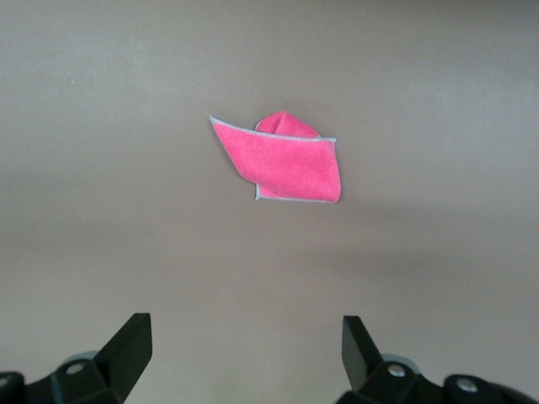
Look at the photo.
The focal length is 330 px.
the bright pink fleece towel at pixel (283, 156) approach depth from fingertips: 35 centimetres
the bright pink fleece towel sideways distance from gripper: right 3 centimetres
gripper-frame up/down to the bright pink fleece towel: up 9 centimetres
